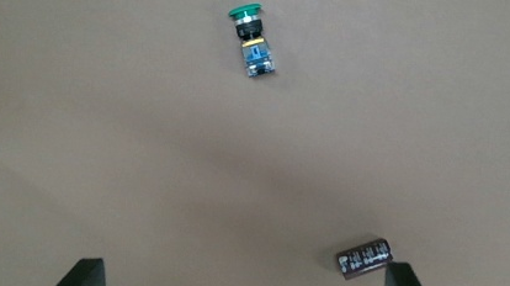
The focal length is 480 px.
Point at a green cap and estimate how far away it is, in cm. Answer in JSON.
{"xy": [244, 11], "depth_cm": 52.8}
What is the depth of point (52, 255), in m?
0.58
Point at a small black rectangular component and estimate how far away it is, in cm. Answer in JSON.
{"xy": [372, 255], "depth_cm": 54.9}
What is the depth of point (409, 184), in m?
0.56
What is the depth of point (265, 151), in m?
0.56
